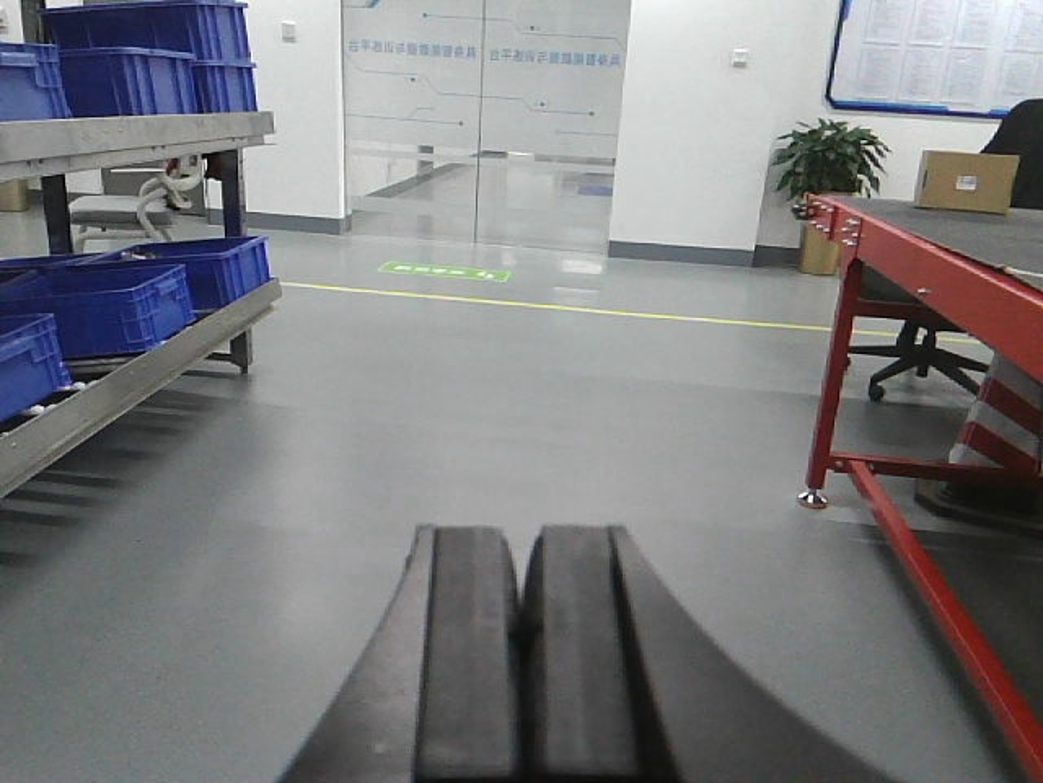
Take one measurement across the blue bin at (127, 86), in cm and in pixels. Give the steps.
Actual size: about 13.8 cm
Opposite edges: (126, 47), (129, 114)
Size in pixels = sqrt((129 - 126)^2 + (114 - 47)^2) = 67 px
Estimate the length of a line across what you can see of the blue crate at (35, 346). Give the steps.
Actual size: about 18.2 cm
Opposite edges: (35, 314), (35, 402)
Size in pixels = 402 - 314 = 88 px
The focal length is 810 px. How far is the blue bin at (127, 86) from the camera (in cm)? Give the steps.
Distance = focal length * actual size / size in pixels = 810 * 13.8 / 67 = 166.8 cm
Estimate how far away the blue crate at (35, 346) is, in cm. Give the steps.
Distance = focal length * actual size / size in pixels = 810 * 18.2 / 88 = 167.5 cm
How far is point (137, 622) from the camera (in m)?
1.527
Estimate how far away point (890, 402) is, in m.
2.848
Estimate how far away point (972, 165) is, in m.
2.101
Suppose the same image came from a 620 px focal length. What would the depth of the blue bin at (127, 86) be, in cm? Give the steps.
Distance = focal length * actual size / size in pixels = 620 * 13.8 / 67 = 127.7 cm
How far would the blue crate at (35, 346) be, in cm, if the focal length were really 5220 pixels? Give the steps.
Distance = focal length * actual size / size in pixels = 5220 * 18.2 / 88 = 1079.6 cm
